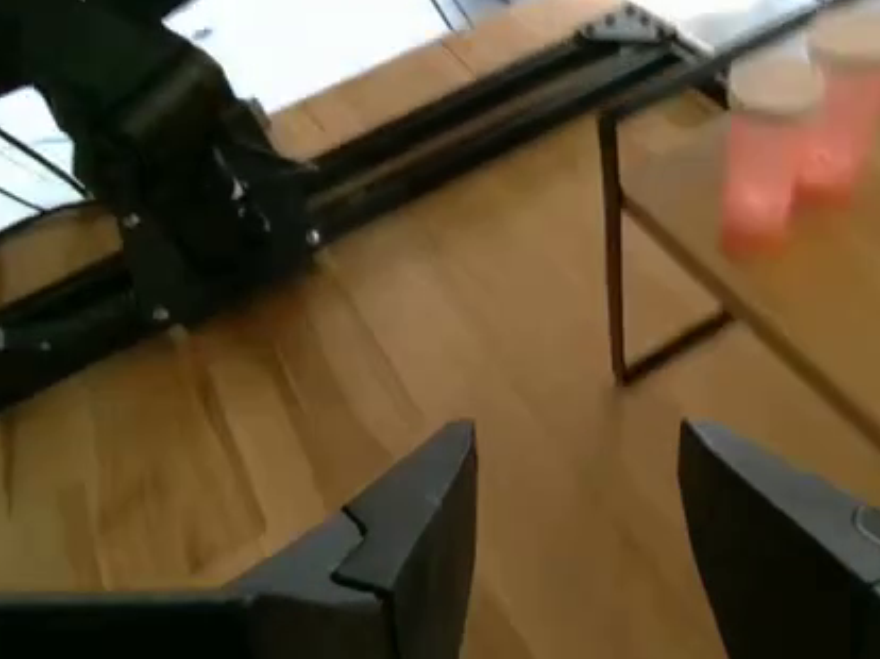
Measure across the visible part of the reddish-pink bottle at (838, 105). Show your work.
Physical size ≈ 6.4 cm
Endpoints: (813, 200), (865, 11)
Apparent size = √((865 - 813)² + (200 - 11)²) = 196 px
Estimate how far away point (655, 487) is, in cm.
34.9
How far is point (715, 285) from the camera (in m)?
0.24
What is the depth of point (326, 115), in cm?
58.2
